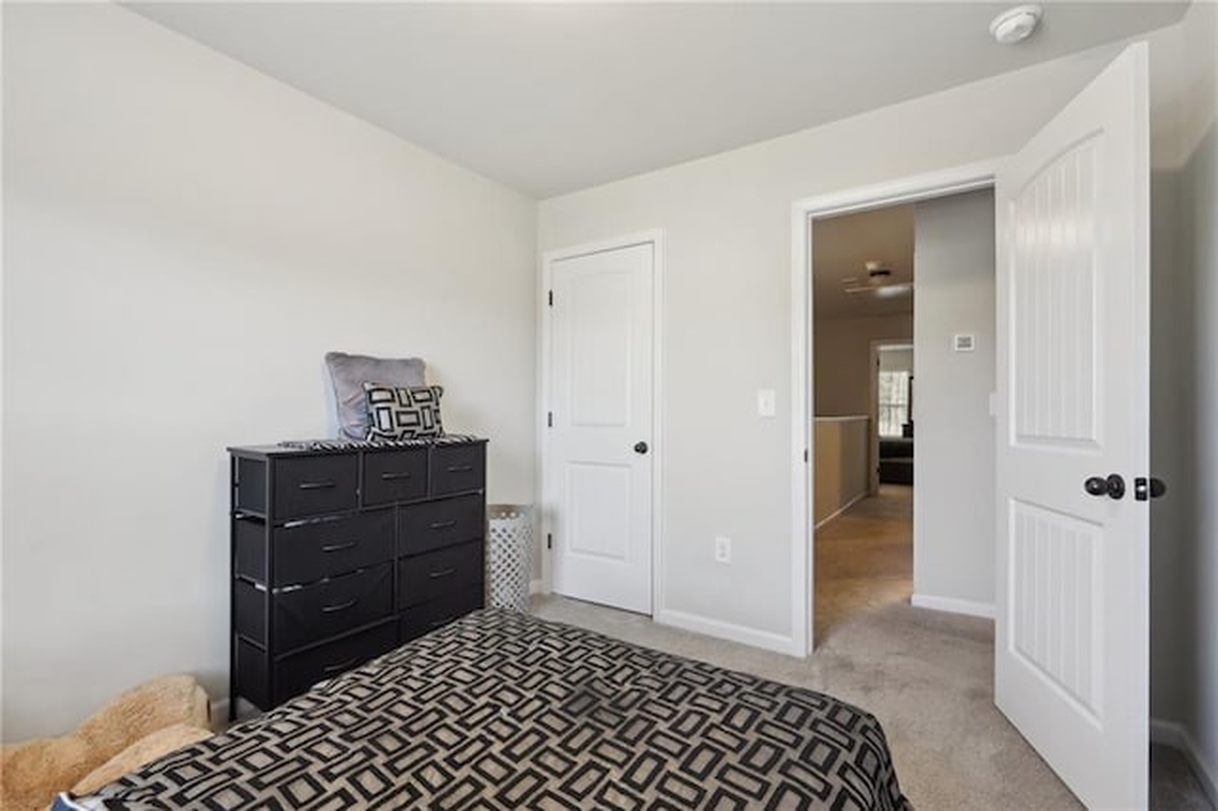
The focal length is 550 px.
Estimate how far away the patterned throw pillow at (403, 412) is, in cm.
237.0
